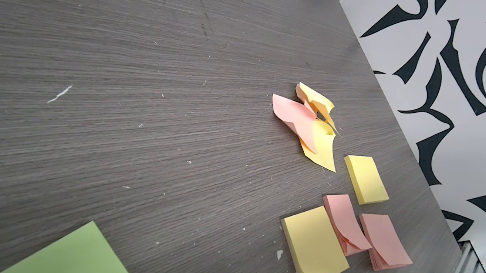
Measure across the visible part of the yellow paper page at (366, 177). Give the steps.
Physical size ≈ 7.7 cm
Opposite edges: (359, 156), (374, 202)
Apparent size = √((374 − 359)² + (202 − 156)²) = 48 px
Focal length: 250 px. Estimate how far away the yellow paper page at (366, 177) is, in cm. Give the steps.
Distance from the camera = focal length × physical size / apparent size = 250 × 7.7 / 48 = 40.1 cm
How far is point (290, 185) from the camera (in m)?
0.31
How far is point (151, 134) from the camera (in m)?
0.23
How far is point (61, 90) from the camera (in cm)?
19.6
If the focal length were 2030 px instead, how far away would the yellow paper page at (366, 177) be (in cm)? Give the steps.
Distance from the camera = focal length × physical size / apparent size = 2030 × 7.7 / 48 = 325.6 cm
